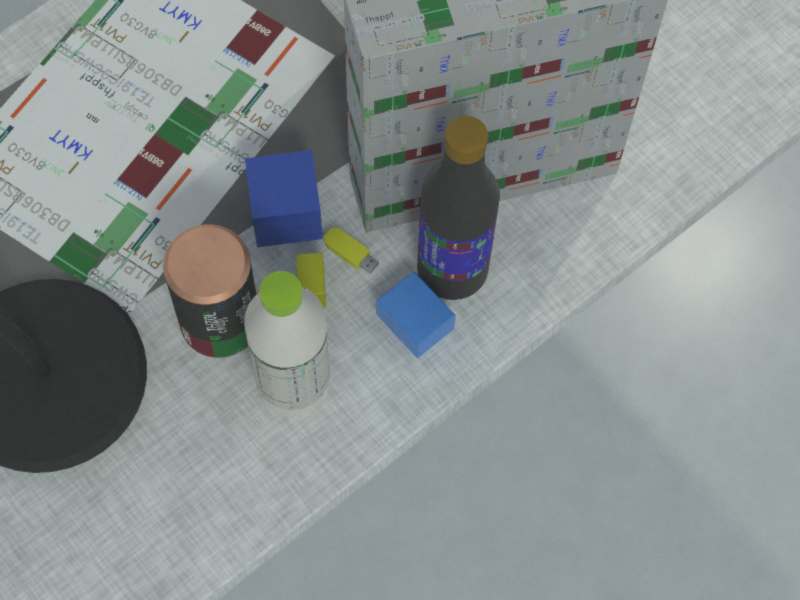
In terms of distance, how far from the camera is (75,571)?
126.6 cm

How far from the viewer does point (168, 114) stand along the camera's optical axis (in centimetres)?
142.1

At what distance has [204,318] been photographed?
125.3 cm

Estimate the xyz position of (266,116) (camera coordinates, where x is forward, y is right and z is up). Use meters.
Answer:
(1.422, -0.116, 0.159)

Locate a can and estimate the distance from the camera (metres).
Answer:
(210, 288), 1.227 metres

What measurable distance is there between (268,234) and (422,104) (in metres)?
0.215

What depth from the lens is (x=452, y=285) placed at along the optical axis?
133.1cm

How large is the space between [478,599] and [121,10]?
0.814 metres

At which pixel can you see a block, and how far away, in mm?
(415,314), 1319 mm

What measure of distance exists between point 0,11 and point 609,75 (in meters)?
1.195

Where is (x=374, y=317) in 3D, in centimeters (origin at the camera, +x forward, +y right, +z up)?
(135.1, -2.1, -1.4)

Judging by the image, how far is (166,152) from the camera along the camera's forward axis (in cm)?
140.7

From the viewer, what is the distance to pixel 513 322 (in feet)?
4.433

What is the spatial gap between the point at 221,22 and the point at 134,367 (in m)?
0.339

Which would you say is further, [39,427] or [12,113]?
[12,113]

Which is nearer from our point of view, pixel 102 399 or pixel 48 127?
pixel 102 399

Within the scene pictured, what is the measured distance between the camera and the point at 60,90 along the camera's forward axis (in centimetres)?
142.9

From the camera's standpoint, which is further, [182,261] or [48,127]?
[48,127]

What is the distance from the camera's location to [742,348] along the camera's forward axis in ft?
6.609
